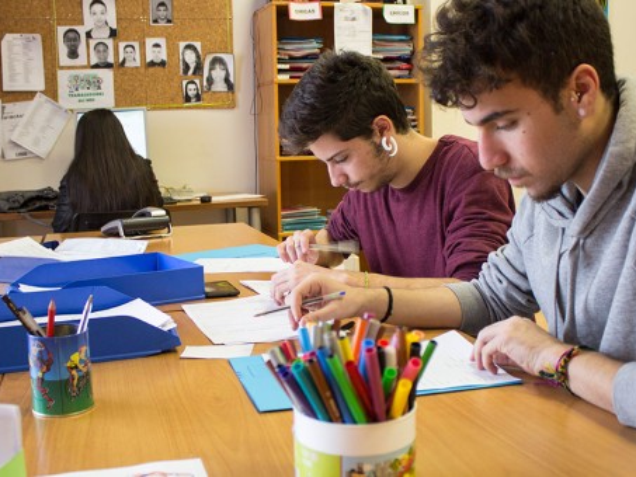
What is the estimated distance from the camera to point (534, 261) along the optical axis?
1.34 m

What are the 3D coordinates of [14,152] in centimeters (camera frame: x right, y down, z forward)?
(-159, -45, 424)

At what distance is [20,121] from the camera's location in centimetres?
421

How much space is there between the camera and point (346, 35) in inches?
165

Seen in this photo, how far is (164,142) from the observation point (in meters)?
4.43

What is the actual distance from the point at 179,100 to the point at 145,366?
3329 millimetres

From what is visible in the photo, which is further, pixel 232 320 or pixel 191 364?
pixel 232 320

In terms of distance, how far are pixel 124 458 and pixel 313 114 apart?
1.12 metres

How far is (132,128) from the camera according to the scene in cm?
416

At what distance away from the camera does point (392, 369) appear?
27.3 inches

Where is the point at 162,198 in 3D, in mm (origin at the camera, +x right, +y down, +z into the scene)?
(-716, -184, 3708)

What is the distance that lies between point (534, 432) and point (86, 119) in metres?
2.95

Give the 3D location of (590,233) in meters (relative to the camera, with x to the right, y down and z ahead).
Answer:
(0.39, -0.01, 1.17)

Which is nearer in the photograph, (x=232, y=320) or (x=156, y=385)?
(x=156, y=385)

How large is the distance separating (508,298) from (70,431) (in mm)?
811

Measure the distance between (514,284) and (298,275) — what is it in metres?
0.39

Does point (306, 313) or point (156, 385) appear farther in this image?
point (306, 313)

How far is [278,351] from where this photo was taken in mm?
707

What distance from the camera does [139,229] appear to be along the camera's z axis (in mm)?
2660

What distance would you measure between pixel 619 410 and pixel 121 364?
2.41 feet

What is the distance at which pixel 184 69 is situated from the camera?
439 cm

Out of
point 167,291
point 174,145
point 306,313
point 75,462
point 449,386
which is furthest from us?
point 174,145

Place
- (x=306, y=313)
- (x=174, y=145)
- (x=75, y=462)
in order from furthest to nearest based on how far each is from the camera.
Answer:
(x=174, y=145), (x=306, y=313), (x=75, y=462)
